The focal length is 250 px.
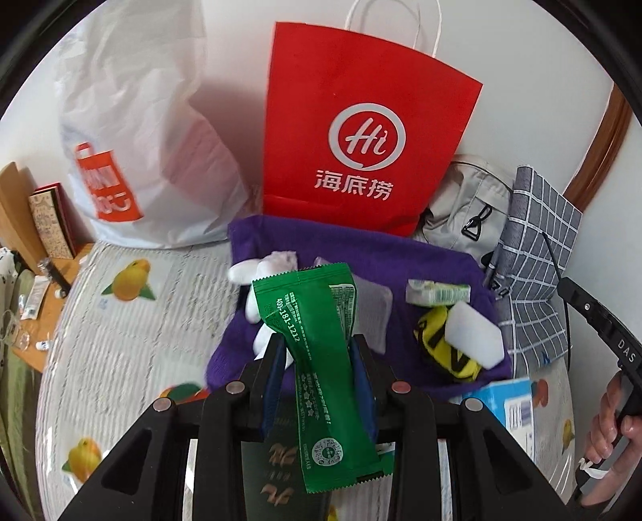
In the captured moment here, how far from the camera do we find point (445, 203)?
33.1 centimetres

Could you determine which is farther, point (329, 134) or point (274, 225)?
point (274, 225)

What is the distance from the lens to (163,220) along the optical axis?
0.746ft

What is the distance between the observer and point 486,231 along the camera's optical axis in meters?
0.320

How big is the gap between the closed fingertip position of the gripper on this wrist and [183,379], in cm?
16.8

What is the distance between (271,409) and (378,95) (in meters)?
0.269

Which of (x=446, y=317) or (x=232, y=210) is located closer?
(x=446, y=317)

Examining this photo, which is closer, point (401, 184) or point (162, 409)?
point (162, 409)

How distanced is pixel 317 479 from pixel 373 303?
21.6 centimetres

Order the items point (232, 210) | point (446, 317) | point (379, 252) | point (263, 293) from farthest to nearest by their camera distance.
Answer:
point (379, 252)
point (232, 210)
point (446, 317)
point (263, 293)

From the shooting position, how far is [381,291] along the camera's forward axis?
0.963ft

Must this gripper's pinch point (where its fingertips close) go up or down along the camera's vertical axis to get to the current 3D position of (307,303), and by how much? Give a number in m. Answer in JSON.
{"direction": "up", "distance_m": 0.022}

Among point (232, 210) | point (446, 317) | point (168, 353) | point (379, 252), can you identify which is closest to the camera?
point (168, 353)

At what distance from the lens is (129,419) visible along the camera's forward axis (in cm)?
16.5

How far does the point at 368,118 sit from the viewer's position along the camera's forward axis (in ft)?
0.704

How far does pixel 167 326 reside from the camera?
0.234 meters

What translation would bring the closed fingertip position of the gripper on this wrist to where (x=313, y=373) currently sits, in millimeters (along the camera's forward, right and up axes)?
(-21, -1, -10)

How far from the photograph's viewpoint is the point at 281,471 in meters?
0.131

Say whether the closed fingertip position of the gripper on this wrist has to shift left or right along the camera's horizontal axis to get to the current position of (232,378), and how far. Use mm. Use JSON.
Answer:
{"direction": "left", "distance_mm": 70}

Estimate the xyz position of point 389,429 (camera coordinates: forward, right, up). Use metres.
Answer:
(0.065, 0.023, -0.048)

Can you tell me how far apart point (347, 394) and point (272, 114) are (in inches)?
10.25

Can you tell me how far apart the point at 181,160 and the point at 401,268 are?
303 mm

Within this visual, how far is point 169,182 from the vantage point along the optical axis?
0.186 meters

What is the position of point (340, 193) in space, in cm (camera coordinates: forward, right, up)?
(29.9, 3.0, 10.7)

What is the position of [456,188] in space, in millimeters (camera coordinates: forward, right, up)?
(312, 210, 137)

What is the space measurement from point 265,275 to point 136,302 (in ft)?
0.585

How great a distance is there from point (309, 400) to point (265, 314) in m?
0.048
